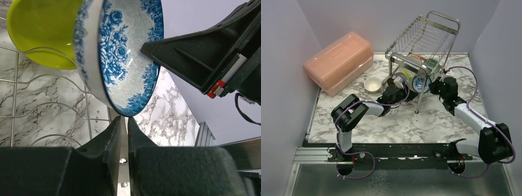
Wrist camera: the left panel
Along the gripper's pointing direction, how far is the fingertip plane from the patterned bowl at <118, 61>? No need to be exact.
7 cm

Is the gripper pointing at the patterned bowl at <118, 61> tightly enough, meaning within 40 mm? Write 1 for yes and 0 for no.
1

